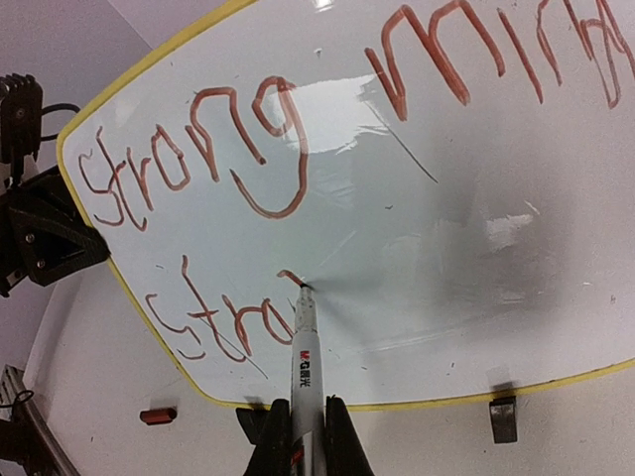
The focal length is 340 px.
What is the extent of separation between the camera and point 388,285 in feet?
0.449

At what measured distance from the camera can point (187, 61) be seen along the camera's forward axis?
11.5 cm

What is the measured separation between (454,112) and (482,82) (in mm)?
14

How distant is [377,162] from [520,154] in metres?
0.050

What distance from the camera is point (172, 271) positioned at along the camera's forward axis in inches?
6.74

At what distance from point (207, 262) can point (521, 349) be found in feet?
0.509

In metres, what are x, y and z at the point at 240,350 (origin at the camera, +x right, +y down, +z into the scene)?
(-0.040, 0.063, 0.185)

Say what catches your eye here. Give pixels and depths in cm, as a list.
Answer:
- marker (306,367): 10.3 cm

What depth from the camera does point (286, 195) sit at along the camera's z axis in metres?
0.131

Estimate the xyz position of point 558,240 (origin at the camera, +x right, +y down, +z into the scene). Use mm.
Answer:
(93, 0, 106)

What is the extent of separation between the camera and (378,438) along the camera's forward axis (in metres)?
0.186

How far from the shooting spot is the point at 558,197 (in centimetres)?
9.8

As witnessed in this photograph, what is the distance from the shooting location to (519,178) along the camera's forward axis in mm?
100

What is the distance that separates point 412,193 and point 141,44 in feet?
2.675

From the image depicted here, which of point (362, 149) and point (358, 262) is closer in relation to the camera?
point (362, 149)

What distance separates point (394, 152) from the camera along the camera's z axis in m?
0.110

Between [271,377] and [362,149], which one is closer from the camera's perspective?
[362,149]

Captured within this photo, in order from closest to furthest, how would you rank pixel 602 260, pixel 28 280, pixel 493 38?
pixel 493 38 → pixel 602 260 → pixel 28 280
